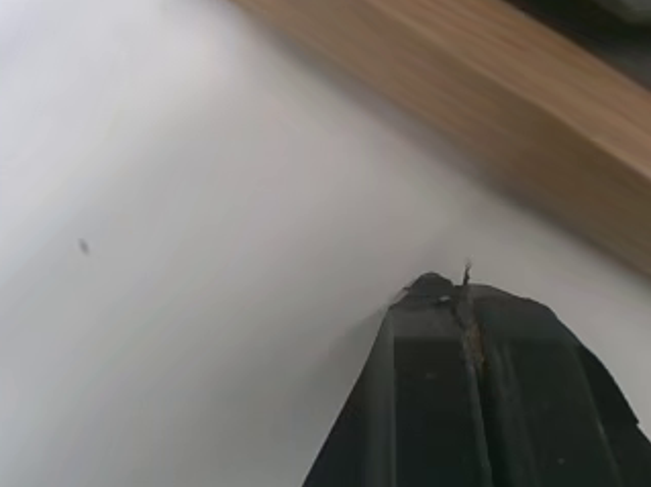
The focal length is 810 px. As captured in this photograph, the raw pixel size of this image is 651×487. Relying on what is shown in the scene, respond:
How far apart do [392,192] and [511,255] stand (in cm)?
1.7

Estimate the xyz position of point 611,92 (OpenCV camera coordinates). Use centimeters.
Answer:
(3.2, -1.7, 8.8)

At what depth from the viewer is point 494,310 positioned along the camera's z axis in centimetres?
7.8

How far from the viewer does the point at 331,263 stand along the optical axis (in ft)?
0.34

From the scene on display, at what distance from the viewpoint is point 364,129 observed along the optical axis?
10.7cm

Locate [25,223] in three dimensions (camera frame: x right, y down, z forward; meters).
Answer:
(-0.039, -0.003, 0.107)

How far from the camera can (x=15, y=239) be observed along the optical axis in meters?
0.11

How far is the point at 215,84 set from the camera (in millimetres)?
111

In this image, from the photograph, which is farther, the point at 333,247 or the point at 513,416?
the point at 333,247

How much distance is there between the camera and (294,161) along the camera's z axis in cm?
10.8

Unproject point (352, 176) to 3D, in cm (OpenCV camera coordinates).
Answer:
(0.4, -0.9, 10.7)

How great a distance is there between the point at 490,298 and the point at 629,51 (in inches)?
1.33

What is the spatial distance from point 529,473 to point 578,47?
0.05 meters

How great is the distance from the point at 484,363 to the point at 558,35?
0.04 metres

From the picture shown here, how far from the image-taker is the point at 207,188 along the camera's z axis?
10.8cm

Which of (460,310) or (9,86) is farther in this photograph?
(9,86)

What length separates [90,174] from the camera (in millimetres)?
109

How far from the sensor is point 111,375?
10.2cm

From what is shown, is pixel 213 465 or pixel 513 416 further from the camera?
pixel 213 465

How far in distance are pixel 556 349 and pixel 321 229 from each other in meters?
0.04

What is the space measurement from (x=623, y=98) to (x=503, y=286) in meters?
0.03
